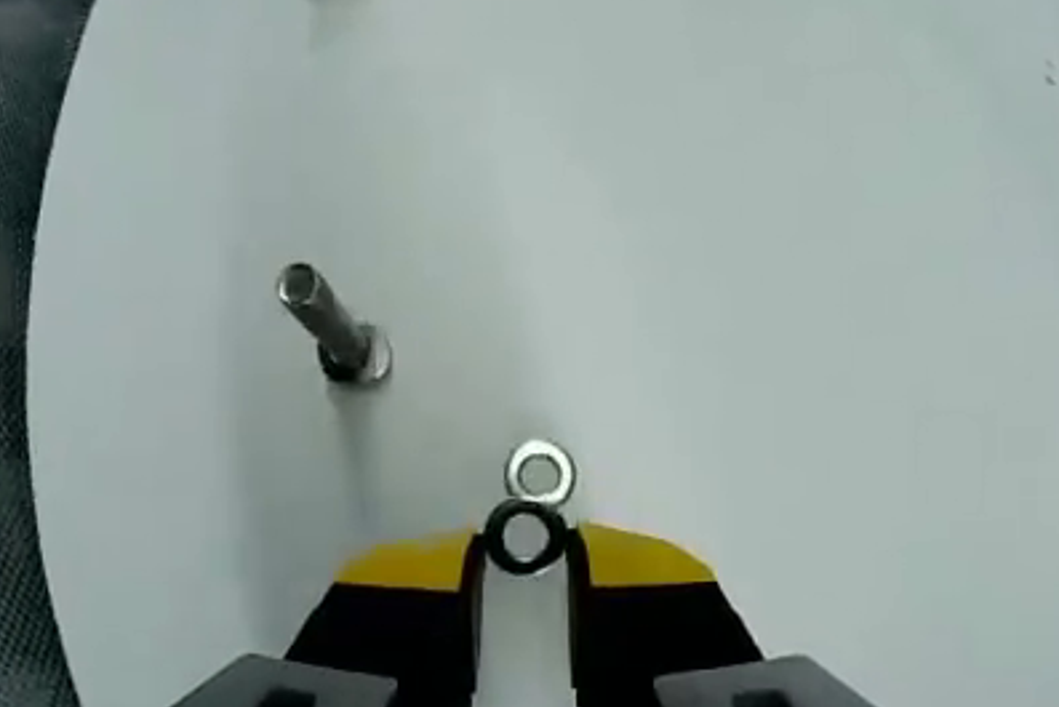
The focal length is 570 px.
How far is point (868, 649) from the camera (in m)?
0.132
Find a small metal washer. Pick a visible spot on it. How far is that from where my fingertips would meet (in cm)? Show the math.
Where the fingertips would meet: at (545, 512), depth ≈ 12.8 cm
Small metal washer: at (534, 449), depth ≈ 15.4 cm
Ahead = object depth − fingertip depth = 15.4 − 12.8 = 2.6 cm
Right of the fingertips ≈ -0.1 cm
Down from the fingertips ≈ -0.8 cm
Total distance = √(ahead² + right² + down²) = √(2.6² + (-0.1)² + (-0.8)²) = 2.7 cm
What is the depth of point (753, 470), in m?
0.155
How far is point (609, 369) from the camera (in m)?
0.164
